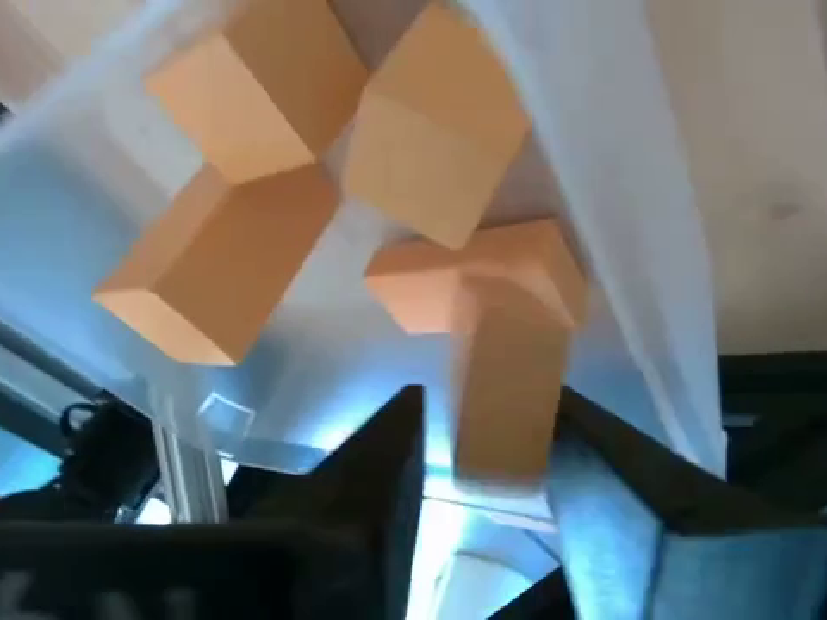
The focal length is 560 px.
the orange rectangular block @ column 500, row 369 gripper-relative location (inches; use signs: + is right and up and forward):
0.1, 0.6, -0.5
